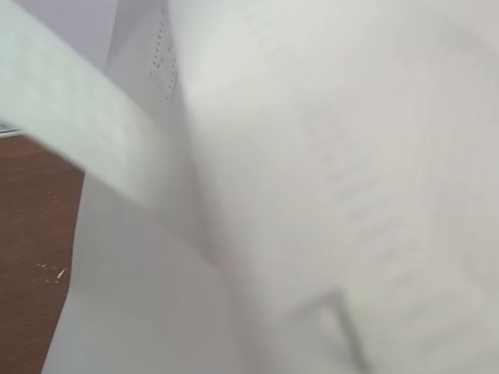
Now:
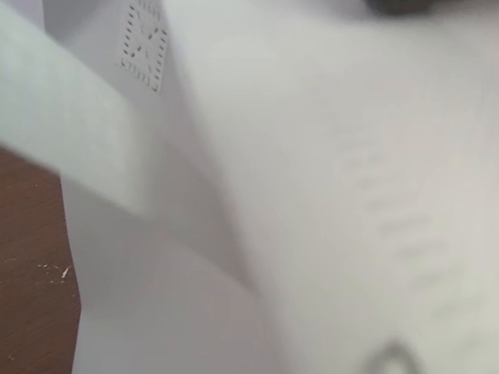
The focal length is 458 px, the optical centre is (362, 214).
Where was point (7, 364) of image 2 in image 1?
out of view
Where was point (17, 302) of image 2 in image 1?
[11, 296]
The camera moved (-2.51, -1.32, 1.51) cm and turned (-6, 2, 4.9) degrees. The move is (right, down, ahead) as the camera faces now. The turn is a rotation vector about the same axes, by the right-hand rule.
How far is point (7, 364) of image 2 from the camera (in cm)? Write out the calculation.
In image 1: out of view, so can't triangulate
Depth by eye ≈ 27.2 cm
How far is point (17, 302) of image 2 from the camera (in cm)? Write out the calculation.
In image 1: (11, 296)
Lens distortion: small, but non-square pixels can throw off triangulation
Depth by eye ≈ 30.1 cm
